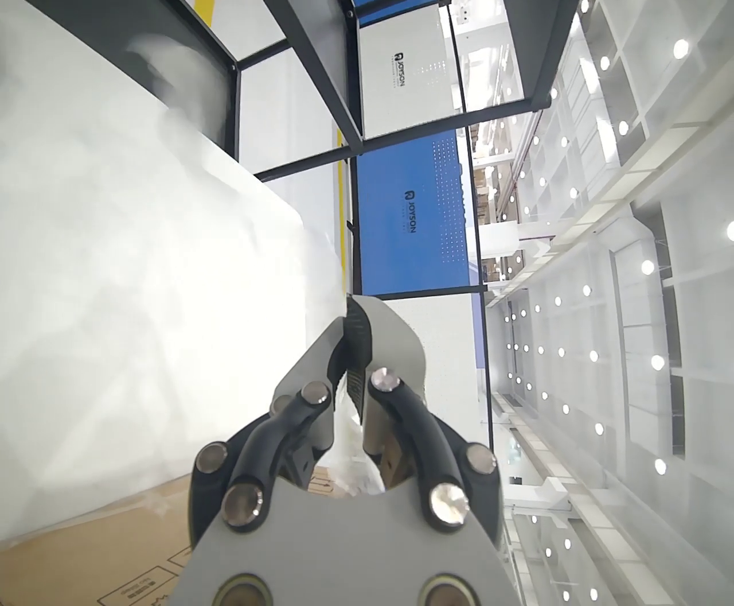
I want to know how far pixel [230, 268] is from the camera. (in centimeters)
37.4
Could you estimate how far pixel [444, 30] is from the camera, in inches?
97.1
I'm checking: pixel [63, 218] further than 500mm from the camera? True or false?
false
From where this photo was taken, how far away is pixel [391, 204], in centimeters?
243.6
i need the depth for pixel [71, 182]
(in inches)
8.5
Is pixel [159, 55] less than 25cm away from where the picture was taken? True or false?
false
